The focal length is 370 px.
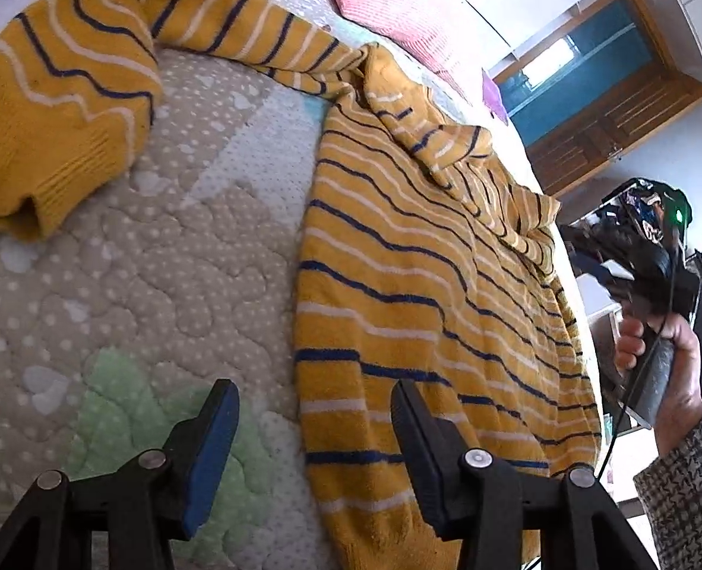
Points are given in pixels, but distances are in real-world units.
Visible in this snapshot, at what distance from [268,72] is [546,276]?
41.0cm

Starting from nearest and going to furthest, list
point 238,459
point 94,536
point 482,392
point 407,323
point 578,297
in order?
point 94,536, point 238,459, point 407,323, point 482,392, point 578,297

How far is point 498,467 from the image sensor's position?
7.1 cm

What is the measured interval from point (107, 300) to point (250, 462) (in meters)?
0.077

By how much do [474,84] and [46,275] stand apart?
806mm

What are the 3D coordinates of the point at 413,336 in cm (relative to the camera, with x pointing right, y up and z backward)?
(3.1, -2.5, -17.8)

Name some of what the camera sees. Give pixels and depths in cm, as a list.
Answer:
- sweater [411,279]: 19.9 cm
- quilt [91,272]: 10.2 cm

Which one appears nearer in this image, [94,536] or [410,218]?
[94,536]

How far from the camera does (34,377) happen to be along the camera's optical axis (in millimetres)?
75

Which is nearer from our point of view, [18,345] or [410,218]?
[18,345]

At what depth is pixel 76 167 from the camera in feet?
0.284

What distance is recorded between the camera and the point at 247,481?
113mm

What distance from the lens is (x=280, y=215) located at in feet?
0.583

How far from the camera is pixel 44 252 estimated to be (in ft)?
0.296

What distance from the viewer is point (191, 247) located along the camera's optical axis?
135 millimetres

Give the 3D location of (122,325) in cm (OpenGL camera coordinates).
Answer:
(-7.6, -1.3, -10.4)

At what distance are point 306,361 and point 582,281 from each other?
1.994 m

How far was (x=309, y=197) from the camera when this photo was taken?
0.646ft
